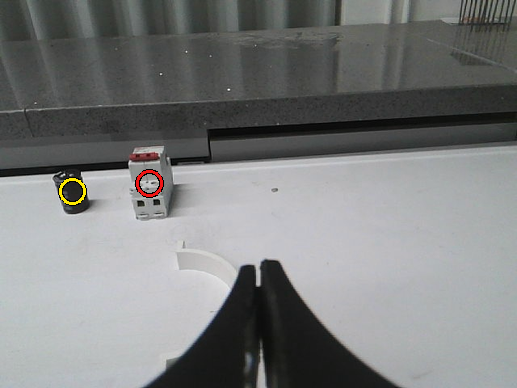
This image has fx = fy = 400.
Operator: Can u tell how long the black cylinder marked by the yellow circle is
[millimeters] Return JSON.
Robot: {"value_mm": 55}
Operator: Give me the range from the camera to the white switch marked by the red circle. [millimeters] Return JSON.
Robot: {"value_mm": 447}
